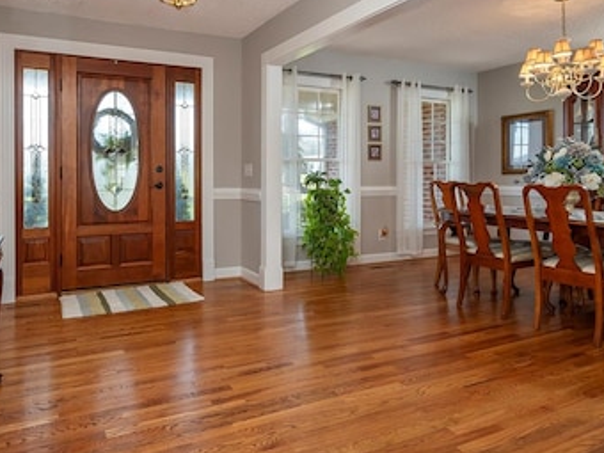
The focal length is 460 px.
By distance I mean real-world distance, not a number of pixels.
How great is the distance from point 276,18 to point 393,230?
10.7 ft

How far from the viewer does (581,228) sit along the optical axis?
3413mm

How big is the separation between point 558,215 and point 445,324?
3.55 feet

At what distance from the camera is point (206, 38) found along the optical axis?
4.57 meters

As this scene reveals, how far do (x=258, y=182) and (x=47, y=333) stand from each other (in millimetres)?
2298

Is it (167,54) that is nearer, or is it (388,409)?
(388,409)

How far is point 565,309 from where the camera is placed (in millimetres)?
4002

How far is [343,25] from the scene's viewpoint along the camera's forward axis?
10.5ft

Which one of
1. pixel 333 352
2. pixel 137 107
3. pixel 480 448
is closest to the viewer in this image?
pixel 480 448

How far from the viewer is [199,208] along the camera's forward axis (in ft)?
15.6

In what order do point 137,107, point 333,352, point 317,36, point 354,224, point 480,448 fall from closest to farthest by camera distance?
point 480,448 → point 333,352 → point 317,36 → point 137,107 → point 354,224

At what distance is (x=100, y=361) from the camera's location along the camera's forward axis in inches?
106

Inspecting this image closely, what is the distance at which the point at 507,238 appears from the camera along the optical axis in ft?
12.4

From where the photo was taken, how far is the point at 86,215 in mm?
4214

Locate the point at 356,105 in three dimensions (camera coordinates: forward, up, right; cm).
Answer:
(570, 154, 65)

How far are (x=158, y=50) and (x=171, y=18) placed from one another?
393mm

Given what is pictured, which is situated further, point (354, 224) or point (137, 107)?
point (354, 224)

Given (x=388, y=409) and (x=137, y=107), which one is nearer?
(x=388, y=409)

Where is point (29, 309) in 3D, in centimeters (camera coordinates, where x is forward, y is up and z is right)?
(369, -68, -227)

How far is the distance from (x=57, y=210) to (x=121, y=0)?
197 centimetres

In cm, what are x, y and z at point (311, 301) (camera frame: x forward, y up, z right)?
(418, -64, 6)

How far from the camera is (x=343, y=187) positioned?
18.9 feet

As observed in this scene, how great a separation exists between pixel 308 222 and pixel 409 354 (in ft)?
7.73
